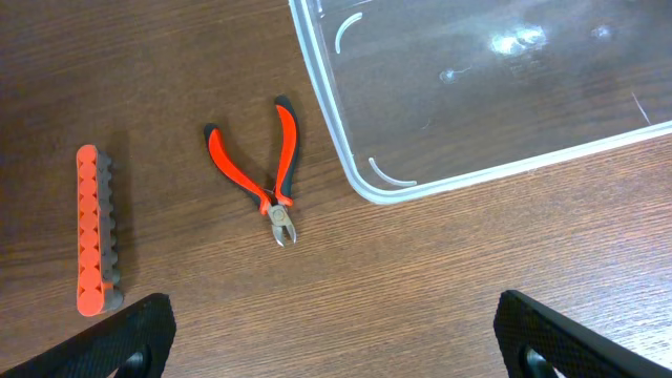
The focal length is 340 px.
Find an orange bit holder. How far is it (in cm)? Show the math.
Pixel: (99, 295)
Edges: (99, 151), (99, 313)
Size in pixels = 313 - 151 = 162 px
Actual size ≈ 11.6 cm
Depth = focal length * actual size / size in pixels = 340 * 11.6 / 162 = 24.3 cm
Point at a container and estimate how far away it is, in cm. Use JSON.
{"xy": [475, 90], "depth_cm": 25.7}
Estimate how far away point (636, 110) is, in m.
0.24
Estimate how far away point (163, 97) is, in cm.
27.7
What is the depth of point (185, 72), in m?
0.28
